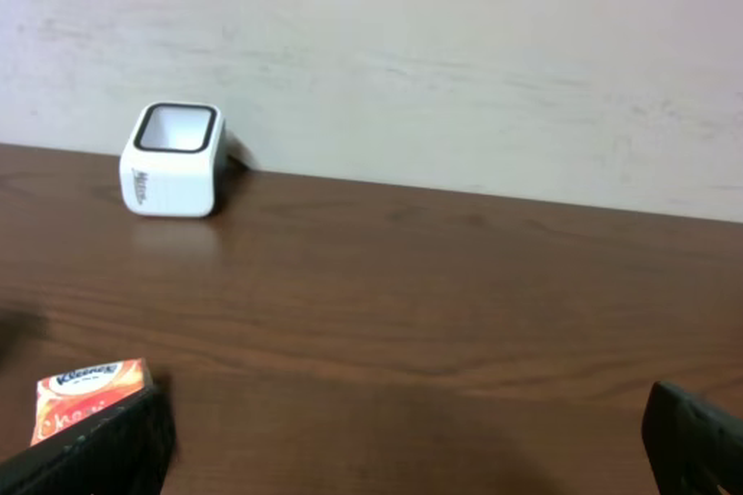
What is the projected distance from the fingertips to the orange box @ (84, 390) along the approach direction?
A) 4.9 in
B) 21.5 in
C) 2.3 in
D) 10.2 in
A)
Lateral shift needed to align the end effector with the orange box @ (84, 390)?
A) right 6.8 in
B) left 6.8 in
B)
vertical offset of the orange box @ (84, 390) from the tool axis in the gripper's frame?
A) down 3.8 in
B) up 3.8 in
A)
